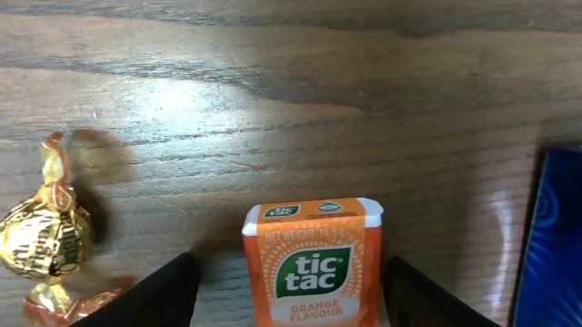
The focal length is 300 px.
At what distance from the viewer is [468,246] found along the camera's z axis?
10.1cm

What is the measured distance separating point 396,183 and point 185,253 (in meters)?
0.072

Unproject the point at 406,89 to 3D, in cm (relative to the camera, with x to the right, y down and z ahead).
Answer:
(3.6, -2.2, 8.8)

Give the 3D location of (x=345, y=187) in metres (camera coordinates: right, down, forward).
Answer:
(0.019, 0.007, 0.095)

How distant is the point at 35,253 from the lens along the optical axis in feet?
0.273

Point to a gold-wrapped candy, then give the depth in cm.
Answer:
[41,237], 8.4 cm

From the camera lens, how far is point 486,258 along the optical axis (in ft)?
0.335

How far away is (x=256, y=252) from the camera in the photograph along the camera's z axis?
3.23 inches

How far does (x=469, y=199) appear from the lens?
9.7cm

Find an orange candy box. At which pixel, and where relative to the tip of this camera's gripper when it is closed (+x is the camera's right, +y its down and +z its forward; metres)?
[312, 263], offset (0.008, -0.008, -0.013)

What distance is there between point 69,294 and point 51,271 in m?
0.019

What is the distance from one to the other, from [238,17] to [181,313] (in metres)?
0.087

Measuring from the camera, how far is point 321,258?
0.272 ft

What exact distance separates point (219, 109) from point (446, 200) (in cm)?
7.8

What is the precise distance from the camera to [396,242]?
3.93 inches

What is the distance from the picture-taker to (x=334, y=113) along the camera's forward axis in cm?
8.9
